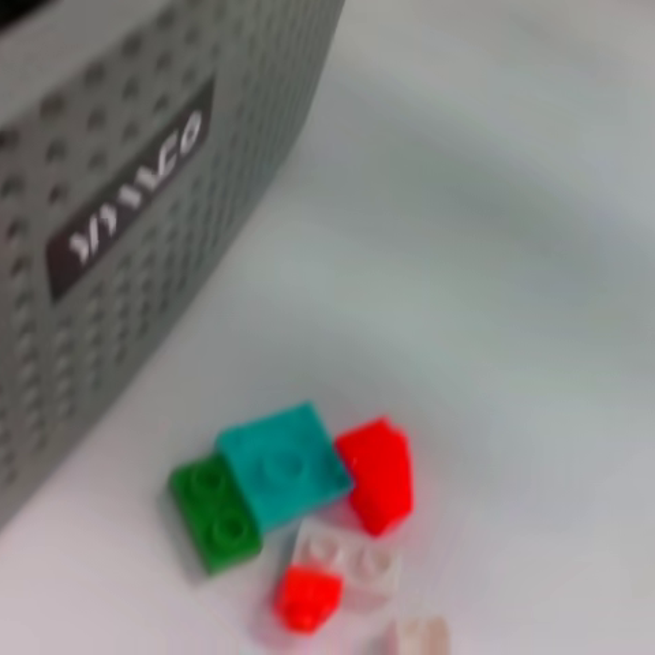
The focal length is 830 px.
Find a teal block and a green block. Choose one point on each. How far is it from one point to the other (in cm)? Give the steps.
Teal block: pixel (284, 468), depth ≈ 24.3 cm
Green block: pixel (216, 512), depth ≈ 23.0 cm
Offset across the image ≈ 1.9 cm
Depth offset = 24.3 - 23.0 = 1.3 cm
Total distance = √(offset across the image² + depth offset²) = √(1.9² + 1.3²) = 2.3 cm
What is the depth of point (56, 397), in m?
0.188
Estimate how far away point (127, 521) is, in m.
0.228
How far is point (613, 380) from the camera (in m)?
0.314
